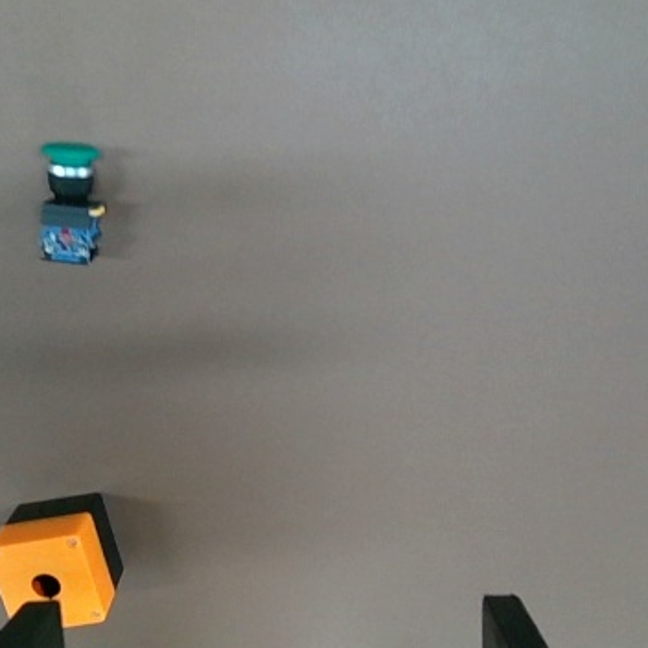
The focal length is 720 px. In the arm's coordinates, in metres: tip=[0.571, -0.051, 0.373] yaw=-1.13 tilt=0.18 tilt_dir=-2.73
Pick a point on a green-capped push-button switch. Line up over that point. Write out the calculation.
Green-capped push-button switch: at (69, 203)
Spot straight below the gripper: (303, 280)
Offset right in the image ≈ -0.159 m
Offset up in the image ≈ 0.061 m
Image right, in the arm's axes = (cos(yaw), sin(yaw)) = (cos(-1.13), sin(-1.13)) = (0.427, -0.904)
Image up, in the arm's axes = (-sin(yaw), cos(yaw)) = (0.904, 0.427)
Move = offset right · image right + offset up · image up = -0.159 · (0.427, -0.904) + 0.061 · (0.904, 0.427) = (-0.013, 0.170) m
Goal = tip + move = (0.571, -0.051) + (-0.013, 0.170) = (0.558, 0.119) m
Distance to move = √((-0.013)² + 0.170²) = 0.170 m
Lined up before the move (within 0.02 m)? 0.170 ≥ 0.02, so no
